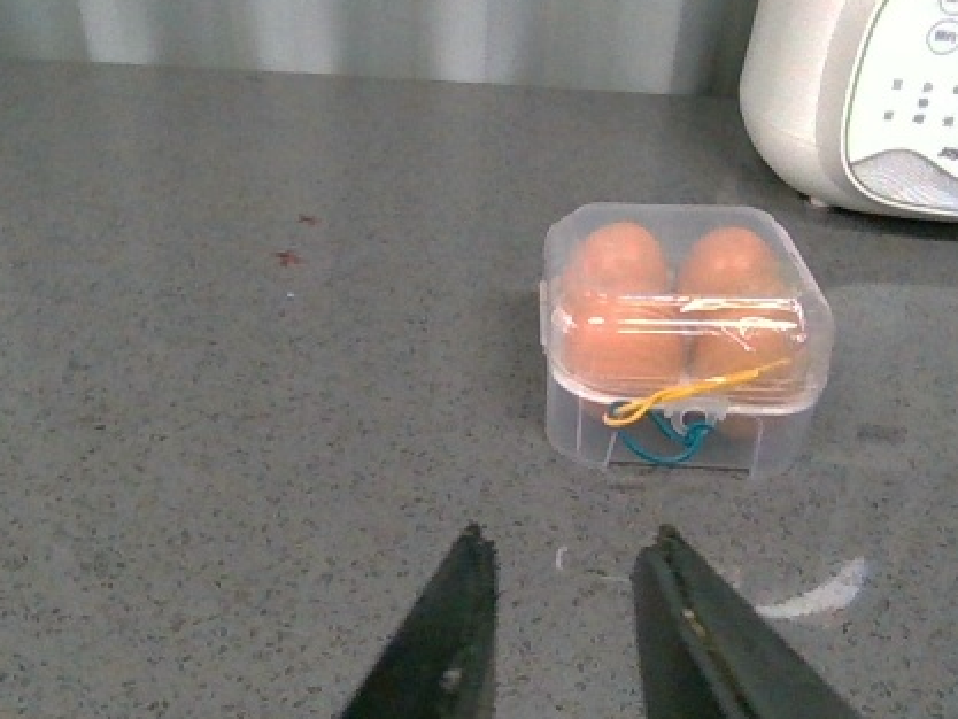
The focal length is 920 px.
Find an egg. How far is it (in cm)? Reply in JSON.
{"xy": [619, 260], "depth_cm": 34.5}
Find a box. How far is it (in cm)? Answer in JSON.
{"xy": [685, 315], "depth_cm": 31.0}
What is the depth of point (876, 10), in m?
0.458
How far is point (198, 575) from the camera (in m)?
0.279
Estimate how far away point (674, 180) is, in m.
0.579
